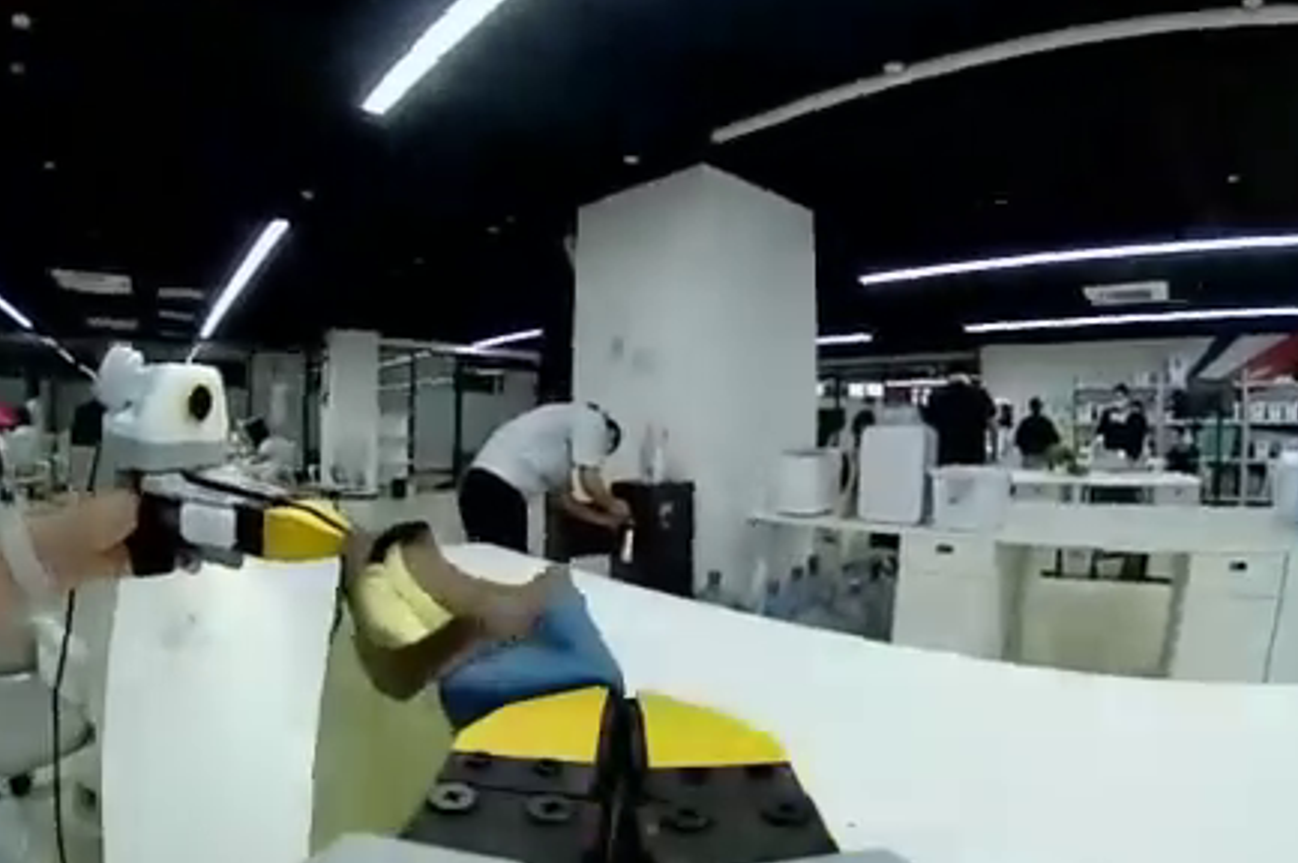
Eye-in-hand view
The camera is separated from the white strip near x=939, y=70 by 2.2 m.
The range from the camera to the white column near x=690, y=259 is 3.1 m.
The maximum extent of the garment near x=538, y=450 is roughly 0.5 m.
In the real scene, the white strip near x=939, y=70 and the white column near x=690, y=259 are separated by 1.5 m, point to point.
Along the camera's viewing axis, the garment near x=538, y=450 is 2.4 m out.
